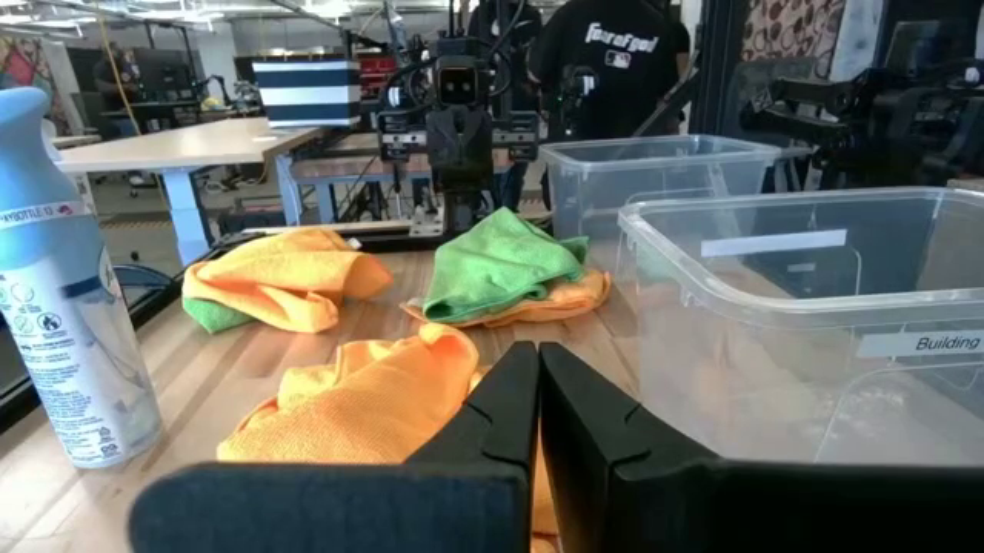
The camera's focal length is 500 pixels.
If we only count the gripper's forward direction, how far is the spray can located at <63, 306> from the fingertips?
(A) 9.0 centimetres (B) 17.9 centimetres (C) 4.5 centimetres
B
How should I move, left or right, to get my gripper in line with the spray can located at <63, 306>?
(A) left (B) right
A
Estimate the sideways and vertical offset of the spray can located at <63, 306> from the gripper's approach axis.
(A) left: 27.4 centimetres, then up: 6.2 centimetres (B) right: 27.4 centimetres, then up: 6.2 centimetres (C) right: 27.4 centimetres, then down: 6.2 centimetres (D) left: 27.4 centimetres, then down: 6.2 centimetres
D
